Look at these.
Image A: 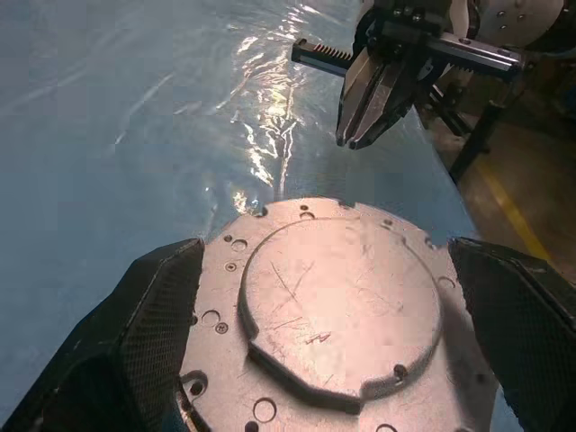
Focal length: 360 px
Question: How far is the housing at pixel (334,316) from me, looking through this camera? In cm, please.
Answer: 8.8 centimeters

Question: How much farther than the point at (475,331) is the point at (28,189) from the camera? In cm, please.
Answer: 8.5 centimeters

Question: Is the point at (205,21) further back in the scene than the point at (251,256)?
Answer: yes

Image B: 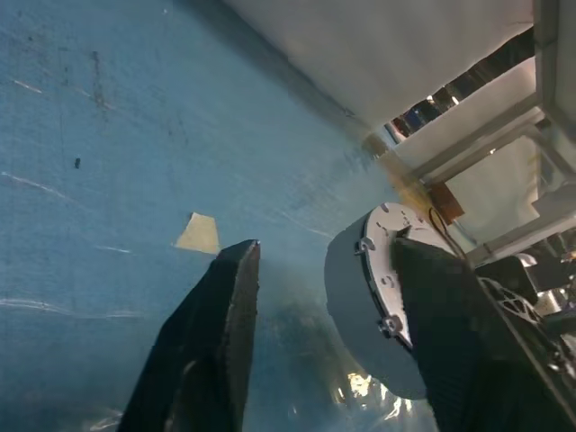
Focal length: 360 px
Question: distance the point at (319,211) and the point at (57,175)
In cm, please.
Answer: 24.3 centimeters

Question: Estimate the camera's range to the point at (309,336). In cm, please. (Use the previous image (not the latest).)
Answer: 8.3 centimeters

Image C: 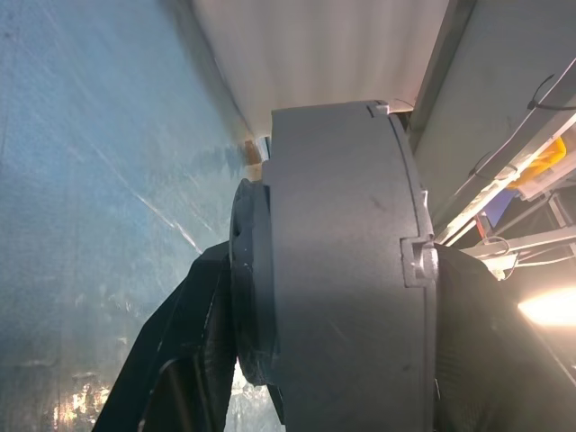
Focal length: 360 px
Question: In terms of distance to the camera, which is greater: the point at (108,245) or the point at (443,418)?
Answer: the point at (108,245)

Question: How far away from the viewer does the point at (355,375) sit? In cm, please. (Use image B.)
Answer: 23.0 centimeters

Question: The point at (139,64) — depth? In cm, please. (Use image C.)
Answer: 29.4 centimeters

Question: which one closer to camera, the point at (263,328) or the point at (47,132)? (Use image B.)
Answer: the point at (47,132)

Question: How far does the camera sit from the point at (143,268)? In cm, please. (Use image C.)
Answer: 21.6 centimeters

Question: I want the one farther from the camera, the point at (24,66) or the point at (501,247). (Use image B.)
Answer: the point at (501,247)

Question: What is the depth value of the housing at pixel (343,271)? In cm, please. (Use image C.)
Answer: 6.7 centimeters

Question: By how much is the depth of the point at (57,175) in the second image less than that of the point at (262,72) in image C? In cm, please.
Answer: 60.9 centimeters

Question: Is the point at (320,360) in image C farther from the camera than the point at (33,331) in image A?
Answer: no

